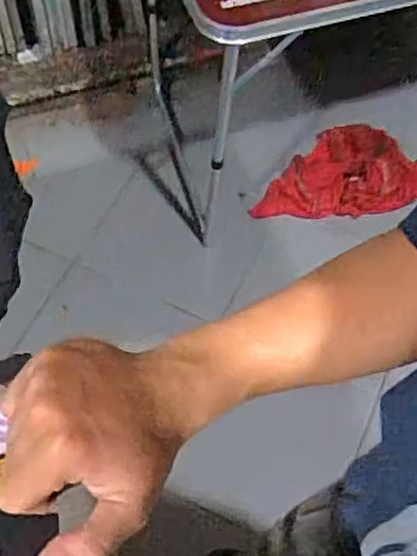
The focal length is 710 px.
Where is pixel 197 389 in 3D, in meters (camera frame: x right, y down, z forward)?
(-0.007, 0.064, 0.406)

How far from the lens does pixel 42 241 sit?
5.380 feet

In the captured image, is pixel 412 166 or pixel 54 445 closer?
pixel 54 445

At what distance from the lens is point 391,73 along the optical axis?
187.3 cm

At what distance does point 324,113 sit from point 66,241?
758 millimetres

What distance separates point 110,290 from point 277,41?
0.707m

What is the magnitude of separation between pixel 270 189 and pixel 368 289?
1331 millimetres

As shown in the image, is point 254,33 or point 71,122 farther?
point 71,122

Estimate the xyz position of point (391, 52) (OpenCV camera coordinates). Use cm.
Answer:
(45.4, -56.1, 177.8)

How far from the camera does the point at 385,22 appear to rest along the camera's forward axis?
166.0 centimetres

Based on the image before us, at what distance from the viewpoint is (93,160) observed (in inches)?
69.30

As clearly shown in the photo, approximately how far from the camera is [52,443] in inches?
13.58

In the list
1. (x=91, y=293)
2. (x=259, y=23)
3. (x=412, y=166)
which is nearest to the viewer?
(x=259, y=23)

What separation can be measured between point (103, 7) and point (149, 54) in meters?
0.176

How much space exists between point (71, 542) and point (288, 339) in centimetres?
17.5

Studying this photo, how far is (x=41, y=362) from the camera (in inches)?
14.99

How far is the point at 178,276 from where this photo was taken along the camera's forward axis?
172.3 cm

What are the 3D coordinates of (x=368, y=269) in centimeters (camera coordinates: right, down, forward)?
(10.6, -0.6, 46.9)

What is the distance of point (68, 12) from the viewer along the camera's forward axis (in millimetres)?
1810

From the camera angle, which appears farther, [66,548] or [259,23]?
[259,23]

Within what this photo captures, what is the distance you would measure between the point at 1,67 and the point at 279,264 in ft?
3.022

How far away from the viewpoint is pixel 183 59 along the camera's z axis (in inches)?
76.57

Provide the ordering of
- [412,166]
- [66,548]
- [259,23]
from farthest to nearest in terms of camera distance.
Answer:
[412,166]
[259,23]
[66,548]
